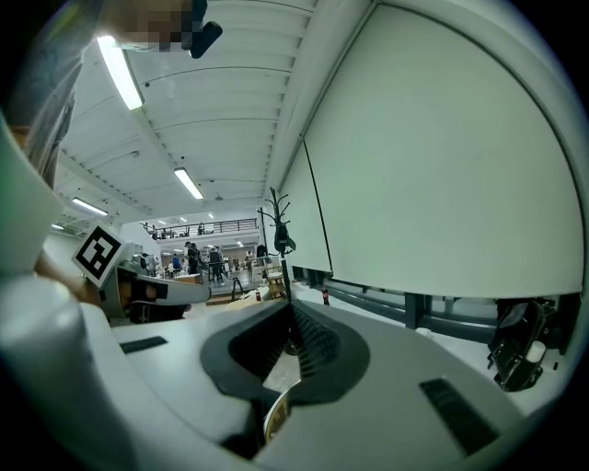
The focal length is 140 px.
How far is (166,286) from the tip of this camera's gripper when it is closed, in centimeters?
14.5

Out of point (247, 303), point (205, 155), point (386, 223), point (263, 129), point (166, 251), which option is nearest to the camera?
point (386, 223)

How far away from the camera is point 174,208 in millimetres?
3443

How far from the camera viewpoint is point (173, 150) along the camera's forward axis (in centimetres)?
167.6

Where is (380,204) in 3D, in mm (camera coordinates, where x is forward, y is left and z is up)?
(798, -568, 182)

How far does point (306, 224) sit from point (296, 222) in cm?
45.0

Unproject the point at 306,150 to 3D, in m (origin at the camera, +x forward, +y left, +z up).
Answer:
(1.722, -0.188, 1.122)

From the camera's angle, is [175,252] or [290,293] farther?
[175,252]

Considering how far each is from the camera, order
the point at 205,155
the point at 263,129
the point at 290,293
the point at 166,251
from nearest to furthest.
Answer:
the point at 290,293
the point at 263,129
the point at 205,155
the point at 166,251

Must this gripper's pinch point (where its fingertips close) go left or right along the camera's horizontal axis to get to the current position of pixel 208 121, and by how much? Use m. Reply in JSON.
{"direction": "left", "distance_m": 1.149}

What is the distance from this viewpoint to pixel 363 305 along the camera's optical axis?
1142 mm

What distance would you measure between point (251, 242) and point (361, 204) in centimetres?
422.3

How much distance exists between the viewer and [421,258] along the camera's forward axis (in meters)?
0.567

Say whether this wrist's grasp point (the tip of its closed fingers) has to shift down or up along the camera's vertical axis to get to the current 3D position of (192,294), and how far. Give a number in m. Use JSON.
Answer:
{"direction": "down", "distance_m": 0.029}

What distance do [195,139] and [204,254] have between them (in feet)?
12.243

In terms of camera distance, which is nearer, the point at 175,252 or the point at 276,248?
the point at 276,248

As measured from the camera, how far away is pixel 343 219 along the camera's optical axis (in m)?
1.188

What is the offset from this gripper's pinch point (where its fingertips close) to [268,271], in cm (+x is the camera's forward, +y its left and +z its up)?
(264.9, 47.9, -73.9)

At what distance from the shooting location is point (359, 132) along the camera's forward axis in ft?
2.748

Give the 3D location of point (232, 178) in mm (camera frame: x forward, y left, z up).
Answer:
(3000, 1400, 1271)

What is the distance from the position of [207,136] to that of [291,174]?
1.526 m

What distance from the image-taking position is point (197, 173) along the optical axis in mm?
2458

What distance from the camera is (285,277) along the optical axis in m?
1.361

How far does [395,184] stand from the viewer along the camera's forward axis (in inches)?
26.55

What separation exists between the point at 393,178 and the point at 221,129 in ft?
7.386

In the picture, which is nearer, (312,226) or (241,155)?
(312,226)

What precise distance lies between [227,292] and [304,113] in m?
3.975
